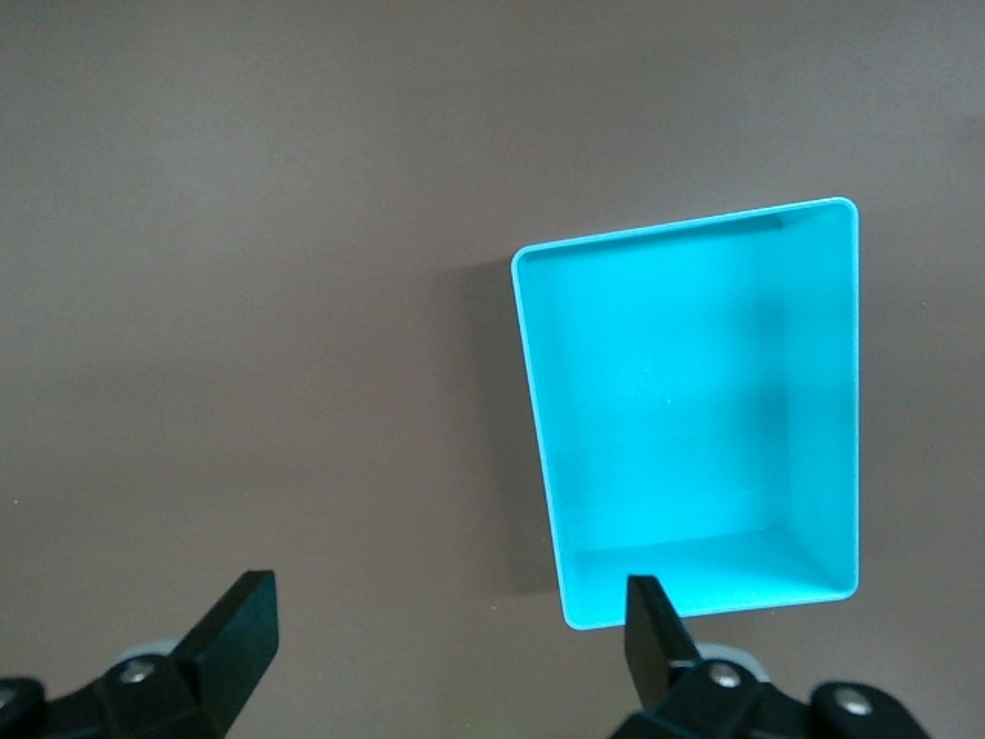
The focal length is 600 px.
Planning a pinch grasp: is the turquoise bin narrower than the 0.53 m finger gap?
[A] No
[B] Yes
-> B
